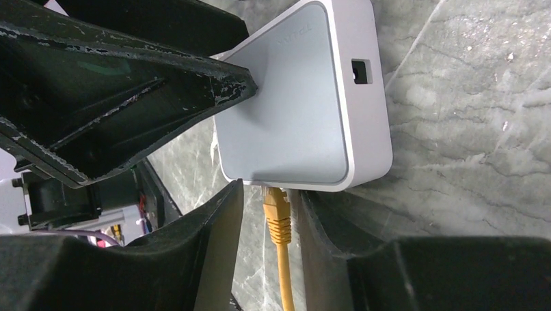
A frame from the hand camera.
Question: Is the distance from the camera to point (546,233) smaller than the distance from the camera to point (108,63)?
Answer: Yes.

Question: Point (240,292) and point (188,259): which is further from the camera?
Answer: Point (240,292).

Question: At what distance from the camera does point (538,143) appear in inches? Round it.
Answer: 3 inches.

Question: How far back from the lens is point (22,208) in inches? Round it.
Answer: 14 inches.

Question: How far away from the viewer does point (221,290) sit in inches? Round it.
Answer: 4 inches.

Question: Quick check: how far is point (538,143) from point (221,290) in inches? Round it.
Answer: 4 inches.

